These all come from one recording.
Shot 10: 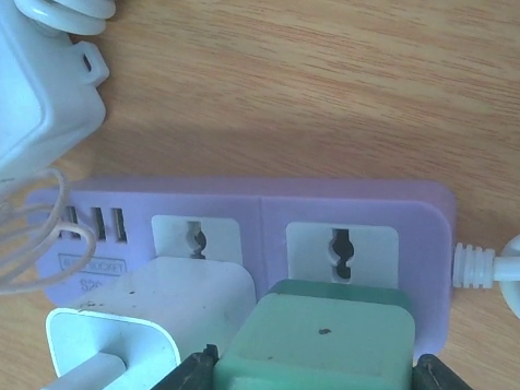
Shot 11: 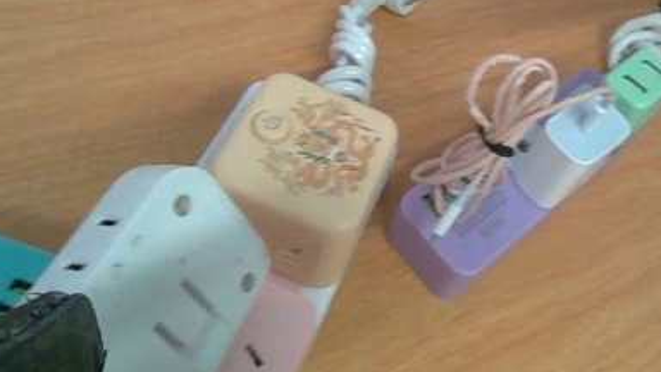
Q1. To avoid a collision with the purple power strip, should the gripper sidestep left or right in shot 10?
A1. left

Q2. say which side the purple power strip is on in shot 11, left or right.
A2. right

